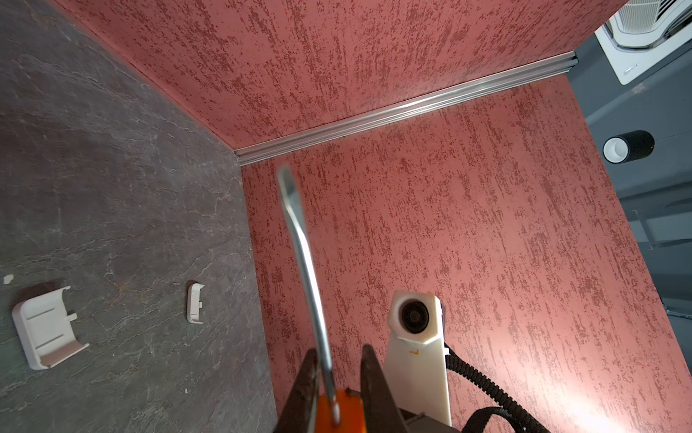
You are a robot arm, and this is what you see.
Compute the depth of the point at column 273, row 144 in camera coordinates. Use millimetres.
It's 717mm away.
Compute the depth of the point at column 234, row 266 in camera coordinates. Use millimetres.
It's 531mm away.
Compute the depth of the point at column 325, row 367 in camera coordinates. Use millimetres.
It's 82mm away.
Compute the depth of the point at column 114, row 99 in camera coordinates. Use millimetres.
It's 325mm away.
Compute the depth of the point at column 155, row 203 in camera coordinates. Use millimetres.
It's 356mm away.
